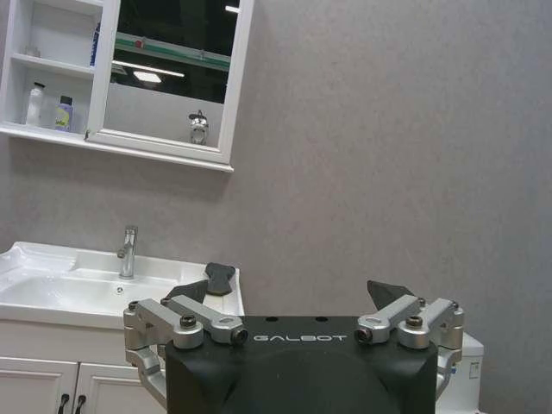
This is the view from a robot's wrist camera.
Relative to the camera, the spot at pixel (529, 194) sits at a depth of 1.46 metres.
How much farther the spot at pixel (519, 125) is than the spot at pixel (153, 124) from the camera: 0.25 metres.
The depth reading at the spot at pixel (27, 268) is 1.12 metres.
